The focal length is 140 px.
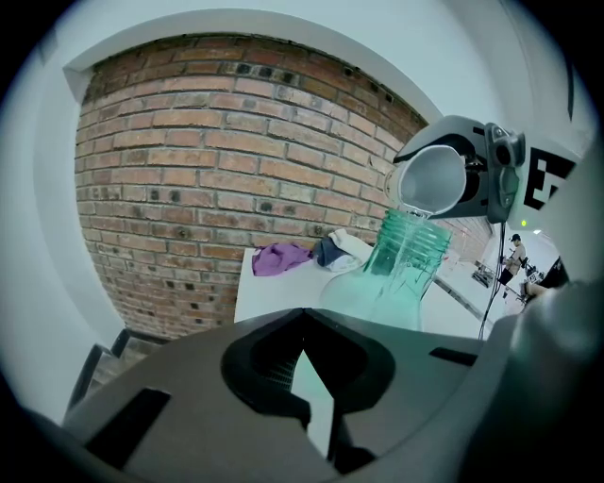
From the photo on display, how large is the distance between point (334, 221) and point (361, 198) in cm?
14.1

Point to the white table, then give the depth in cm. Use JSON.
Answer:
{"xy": [275, 295], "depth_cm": 31.1}

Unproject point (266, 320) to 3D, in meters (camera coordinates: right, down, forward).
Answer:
(-0.023, 0.051, 0.083)

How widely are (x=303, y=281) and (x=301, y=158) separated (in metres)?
0.365

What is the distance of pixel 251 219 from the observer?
1.434 feet

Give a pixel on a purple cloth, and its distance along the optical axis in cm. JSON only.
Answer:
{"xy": [280, 258], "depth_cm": 40.7}

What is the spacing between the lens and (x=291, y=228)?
486 millimetres

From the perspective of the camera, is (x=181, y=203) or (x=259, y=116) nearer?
(x=259, y=116)

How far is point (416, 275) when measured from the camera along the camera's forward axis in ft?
0.304

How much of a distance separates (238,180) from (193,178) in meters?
0.136

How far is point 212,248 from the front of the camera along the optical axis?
440mm

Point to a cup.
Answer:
(433, 180)

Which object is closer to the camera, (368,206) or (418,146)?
(418,146)

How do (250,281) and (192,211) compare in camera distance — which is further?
(192,211)

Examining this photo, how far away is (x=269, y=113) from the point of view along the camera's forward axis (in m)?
0.322

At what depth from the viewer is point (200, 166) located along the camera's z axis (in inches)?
13.08

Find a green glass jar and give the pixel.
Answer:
(408, 259)

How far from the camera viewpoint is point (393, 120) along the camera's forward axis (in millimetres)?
406

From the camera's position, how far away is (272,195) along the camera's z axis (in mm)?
425

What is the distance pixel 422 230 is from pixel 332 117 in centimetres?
47.5

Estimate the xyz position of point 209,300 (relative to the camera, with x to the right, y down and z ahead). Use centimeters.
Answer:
(-39.7, 25.6, 52.4)
